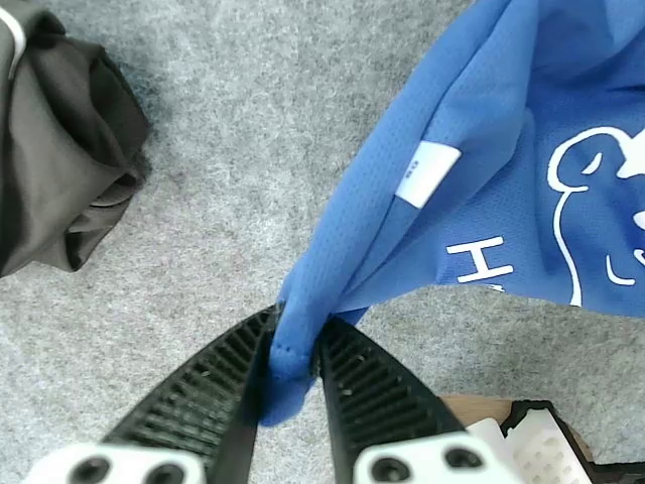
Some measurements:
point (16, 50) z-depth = 12.1 centimetres
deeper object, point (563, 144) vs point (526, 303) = Point (526, 303)
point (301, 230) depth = 19.0 centimetres
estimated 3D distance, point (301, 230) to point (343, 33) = 7.6 centimetres
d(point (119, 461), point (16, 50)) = 10.8 centimetres
